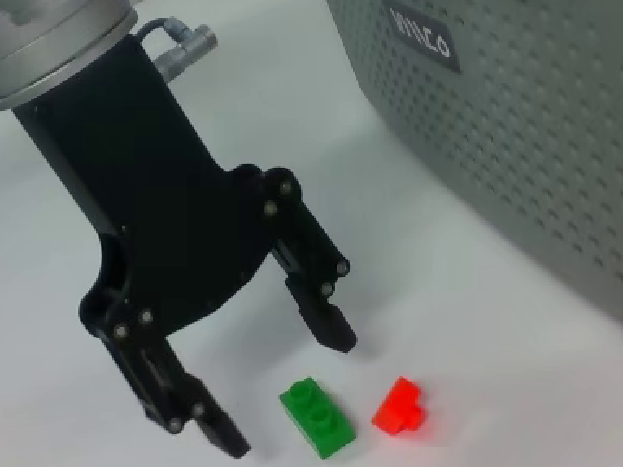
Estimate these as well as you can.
Q1. How wide does the hand have to open to take the green block at (311,409)?
A1. 1.7 cm.

Q2. i need the depth for the small red block at (399,414)
A2. 36.1 cm.

Q3. How much is the distance from the green block at (311,409) to the grey-green storage bin at (542,75)?
A3. 15.7 cm.

